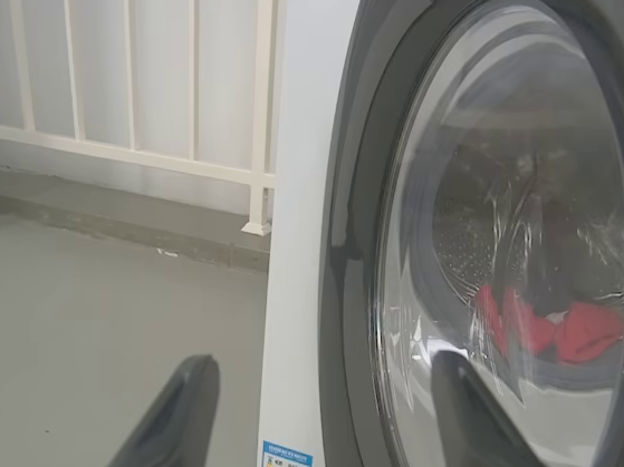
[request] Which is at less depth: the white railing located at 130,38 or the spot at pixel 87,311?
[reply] spot at pixel 87,311
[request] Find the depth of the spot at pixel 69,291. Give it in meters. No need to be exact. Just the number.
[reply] 1.3
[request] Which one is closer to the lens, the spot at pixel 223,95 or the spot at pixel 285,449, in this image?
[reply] spot at pixel 285,449
